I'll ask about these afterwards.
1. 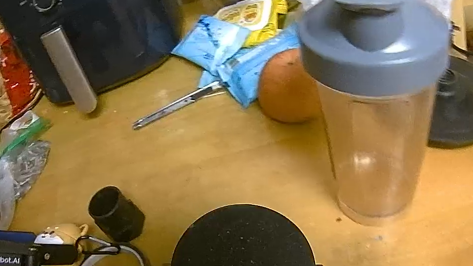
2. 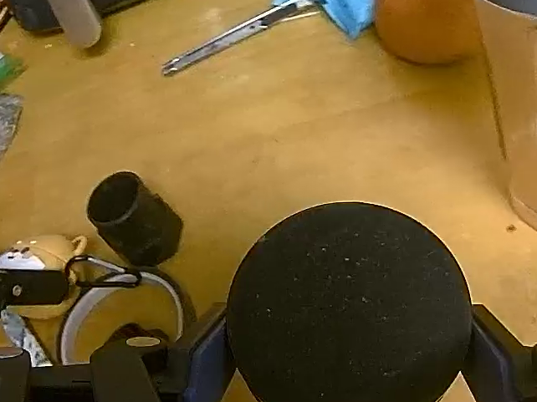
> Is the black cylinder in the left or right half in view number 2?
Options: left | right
left
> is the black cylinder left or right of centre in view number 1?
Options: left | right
left
